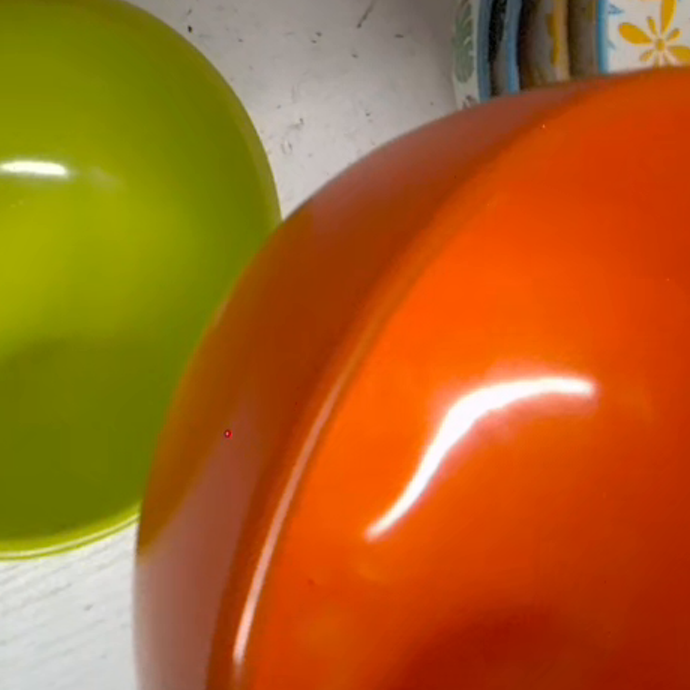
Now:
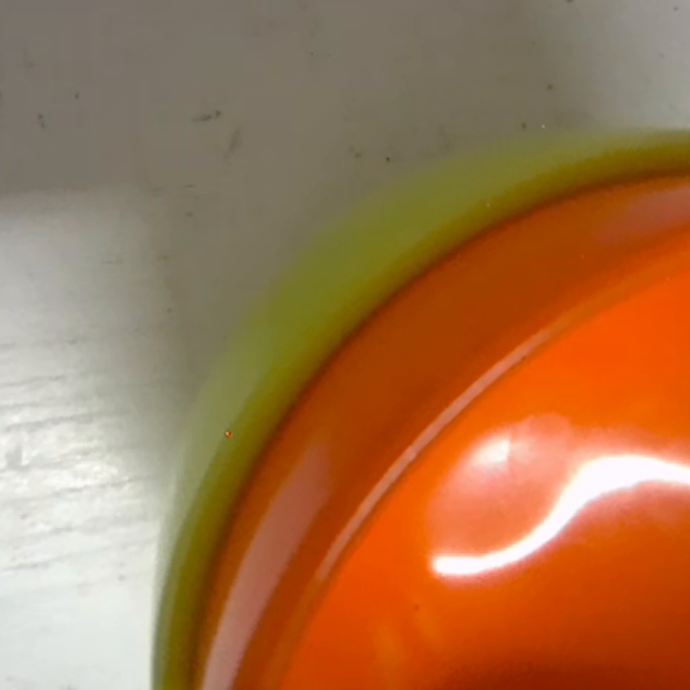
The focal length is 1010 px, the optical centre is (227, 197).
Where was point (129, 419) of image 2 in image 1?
out of view
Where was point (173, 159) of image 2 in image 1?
out of view
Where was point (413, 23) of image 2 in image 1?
out of view
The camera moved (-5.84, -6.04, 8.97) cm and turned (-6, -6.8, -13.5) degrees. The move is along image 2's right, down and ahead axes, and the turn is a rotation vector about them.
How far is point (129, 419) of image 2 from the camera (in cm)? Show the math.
In image 1: out of view, so can't triangulate
Depth by eye: about 16.1 cm
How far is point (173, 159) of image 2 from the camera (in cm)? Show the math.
In image 1: out of view, so can't triangulate
Depth by eye: about 15.2 cm
